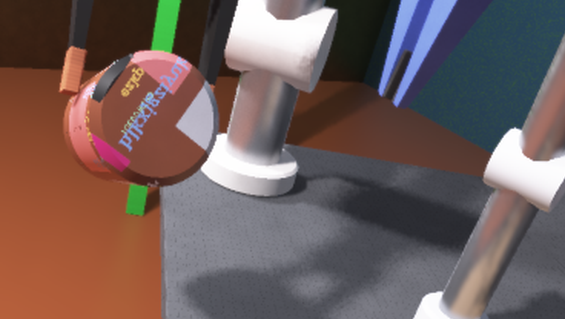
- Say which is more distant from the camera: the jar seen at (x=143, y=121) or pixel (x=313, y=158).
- pixel (x=313, y=158)
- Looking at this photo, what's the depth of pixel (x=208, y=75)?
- 438 mm
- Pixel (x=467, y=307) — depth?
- 612 mm
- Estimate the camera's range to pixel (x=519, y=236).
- 584 mm
